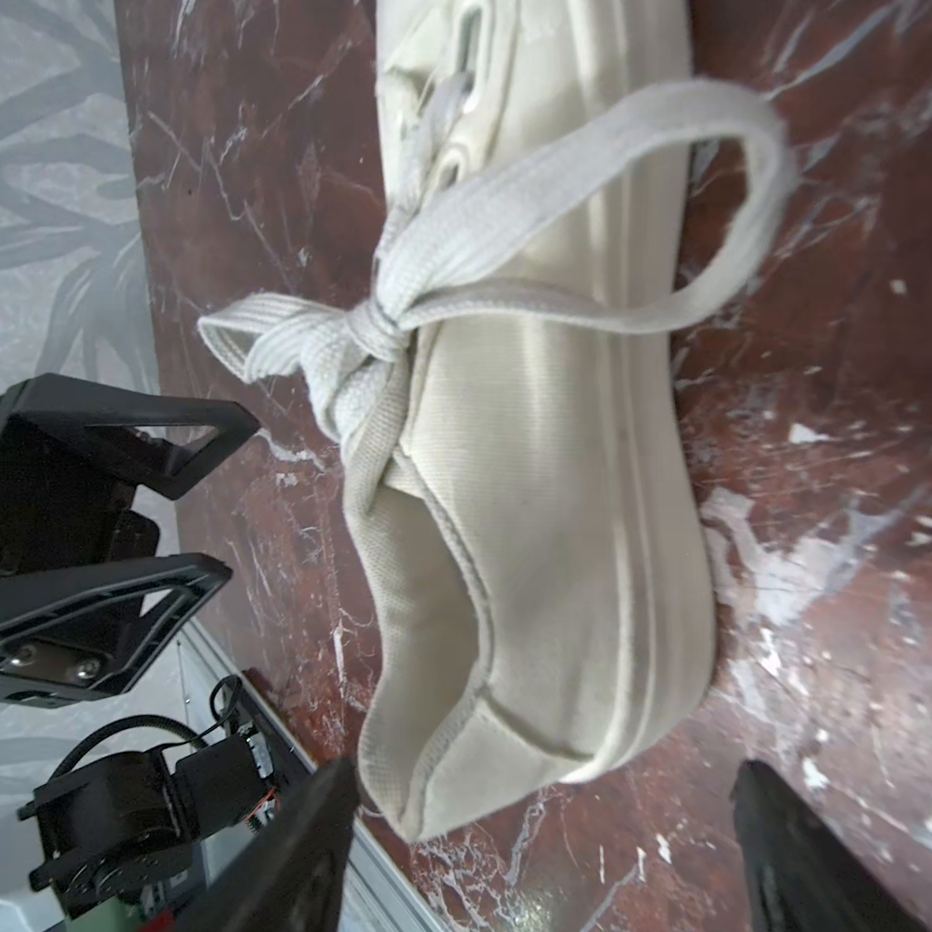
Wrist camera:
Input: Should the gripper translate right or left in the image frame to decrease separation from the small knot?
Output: left
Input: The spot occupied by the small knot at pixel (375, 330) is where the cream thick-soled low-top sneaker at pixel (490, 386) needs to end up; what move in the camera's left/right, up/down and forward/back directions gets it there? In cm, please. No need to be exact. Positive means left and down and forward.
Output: 3, -1, 0
